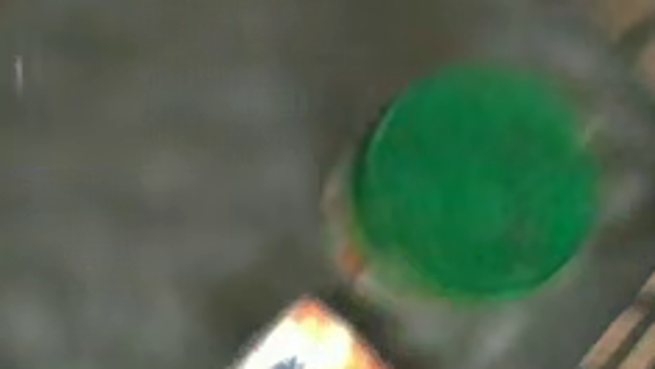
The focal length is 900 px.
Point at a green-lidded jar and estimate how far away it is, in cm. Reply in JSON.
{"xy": [464, 203], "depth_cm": 24.9}
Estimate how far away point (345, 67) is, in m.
0.341
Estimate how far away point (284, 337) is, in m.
0.294
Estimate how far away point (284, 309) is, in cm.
31.8
